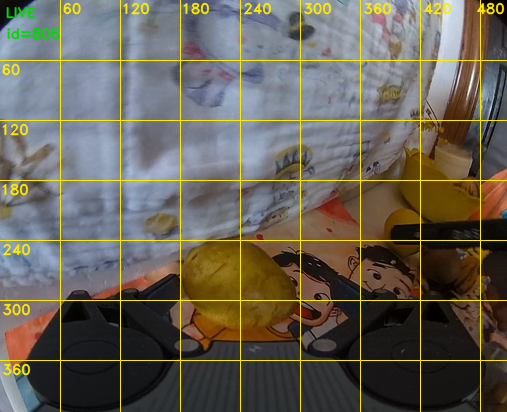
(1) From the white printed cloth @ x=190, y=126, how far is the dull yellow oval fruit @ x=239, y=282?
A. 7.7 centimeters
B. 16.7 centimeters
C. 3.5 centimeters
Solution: A
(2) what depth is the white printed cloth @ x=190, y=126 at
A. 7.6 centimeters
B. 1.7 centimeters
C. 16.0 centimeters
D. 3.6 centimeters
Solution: A
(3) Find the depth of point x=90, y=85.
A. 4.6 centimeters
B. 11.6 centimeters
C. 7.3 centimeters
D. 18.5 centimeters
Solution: A
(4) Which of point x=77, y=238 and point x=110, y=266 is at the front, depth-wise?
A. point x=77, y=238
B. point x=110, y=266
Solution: A
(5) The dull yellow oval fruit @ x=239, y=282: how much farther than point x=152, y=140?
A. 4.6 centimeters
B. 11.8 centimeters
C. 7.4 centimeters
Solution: A
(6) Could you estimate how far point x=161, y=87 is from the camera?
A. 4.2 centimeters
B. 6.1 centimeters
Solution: B
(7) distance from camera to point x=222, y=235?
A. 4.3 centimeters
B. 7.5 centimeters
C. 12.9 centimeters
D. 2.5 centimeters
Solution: C
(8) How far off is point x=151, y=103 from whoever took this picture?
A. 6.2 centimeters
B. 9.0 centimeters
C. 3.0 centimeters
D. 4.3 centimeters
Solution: A
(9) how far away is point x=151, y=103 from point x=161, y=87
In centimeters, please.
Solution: 0.6 centimeters.
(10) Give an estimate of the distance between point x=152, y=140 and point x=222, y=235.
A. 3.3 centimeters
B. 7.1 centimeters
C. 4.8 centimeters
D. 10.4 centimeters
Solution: B
